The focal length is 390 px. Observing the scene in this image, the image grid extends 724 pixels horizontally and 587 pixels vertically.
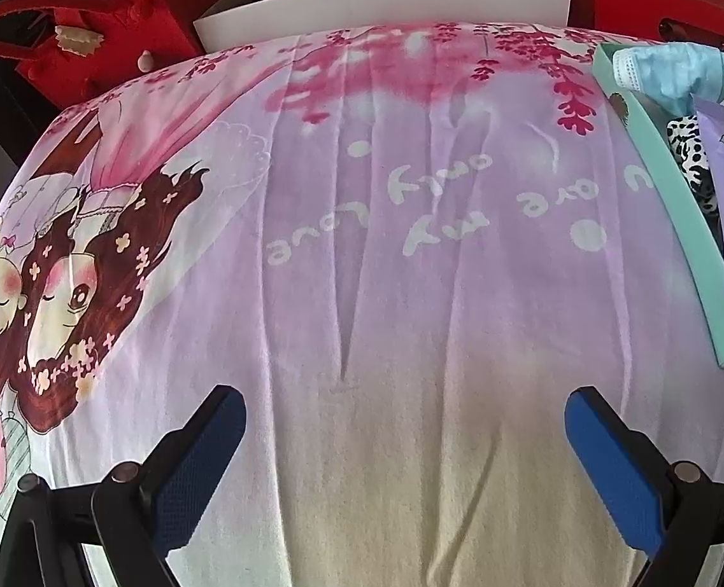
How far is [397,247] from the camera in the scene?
179 millimetres

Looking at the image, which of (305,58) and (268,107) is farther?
(305,58)

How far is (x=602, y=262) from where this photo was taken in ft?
0.51

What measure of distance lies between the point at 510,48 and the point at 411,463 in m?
0.30

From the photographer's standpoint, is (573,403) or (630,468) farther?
(573,403)

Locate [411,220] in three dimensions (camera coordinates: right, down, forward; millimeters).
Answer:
(23, -35, 186)

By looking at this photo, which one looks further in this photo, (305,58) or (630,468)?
(305,58)

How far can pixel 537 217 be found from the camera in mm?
174

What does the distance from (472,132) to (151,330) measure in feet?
0.69

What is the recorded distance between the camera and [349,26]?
0.33 metres

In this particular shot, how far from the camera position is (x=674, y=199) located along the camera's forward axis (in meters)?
0.15

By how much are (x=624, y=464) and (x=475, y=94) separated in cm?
23.5

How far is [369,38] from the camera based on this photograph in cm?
28.9

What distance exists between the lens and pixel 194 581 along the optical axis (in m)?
0.12

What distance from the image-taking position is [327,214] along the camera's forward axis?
0.20m

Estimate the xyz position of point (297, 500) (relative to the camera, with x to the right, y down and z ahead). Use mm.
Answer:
(-26, 79, 133)

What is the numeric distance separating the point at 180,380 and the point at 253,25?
37.5 centimetres

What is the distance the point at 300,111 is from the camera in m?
0.25

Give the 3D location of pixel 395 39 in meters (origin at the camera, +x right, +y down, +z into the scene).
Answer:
(0.024, -0.216, 0.281)

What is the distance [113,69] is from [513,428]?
0.58 meters

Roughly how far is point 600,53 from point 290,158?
0.737 ft

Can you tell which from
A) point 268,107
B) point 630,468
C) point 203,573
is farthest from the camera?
point 268,107

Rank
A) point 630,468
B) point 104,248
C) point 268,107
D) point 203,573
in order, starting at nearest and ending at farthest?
point 630,468, point 203,573, point 104,248, point 268,107
